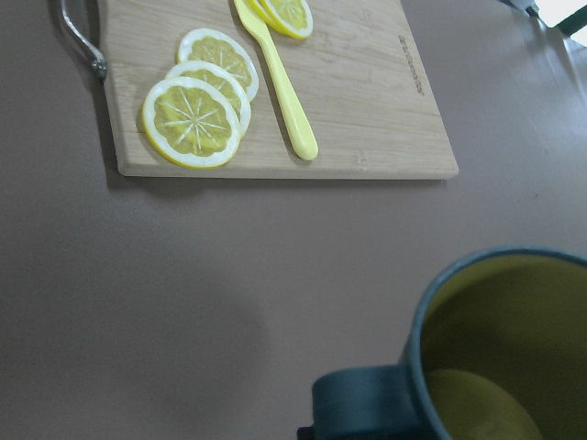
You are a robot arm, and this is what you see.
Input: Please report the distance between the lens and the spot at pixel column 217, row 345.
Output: I'd estimate 0.244 m.
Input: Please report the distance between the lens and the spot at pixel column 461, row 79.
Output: I'd estimate 0.536 m.
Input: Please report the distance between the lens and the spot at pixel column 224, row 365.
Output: I'd estimate 0.243 m.
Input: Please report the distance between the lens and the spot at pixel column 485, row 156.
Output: I'd estimate 0.510 m.
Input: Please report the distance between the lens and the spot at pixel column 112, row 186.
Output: I'd estimate 0.238 m.
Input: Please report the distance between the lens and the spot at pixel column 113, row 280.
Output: I'd estimate 0.223 m.
